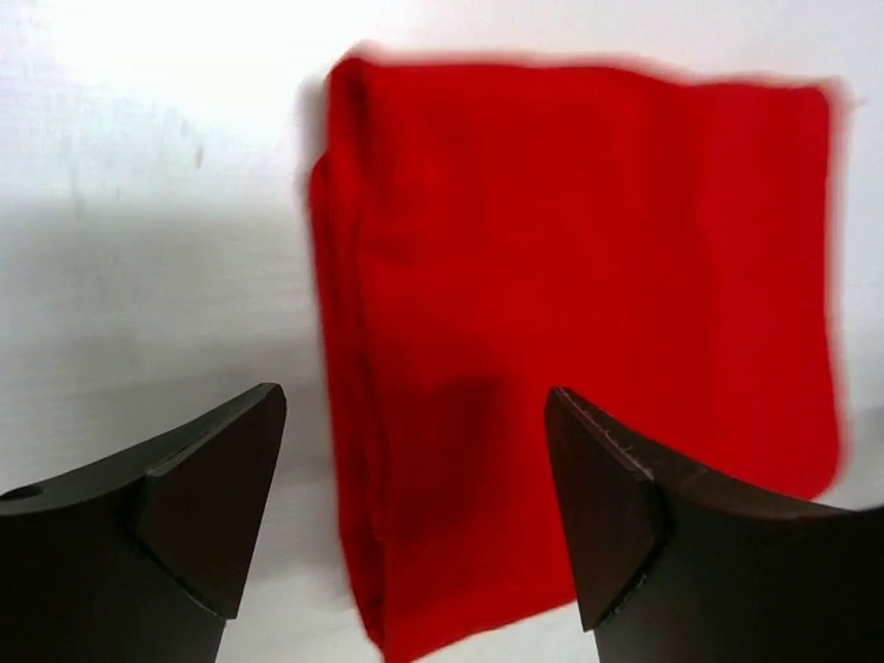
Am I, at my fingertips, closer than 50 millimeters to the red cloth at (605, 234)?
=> No.
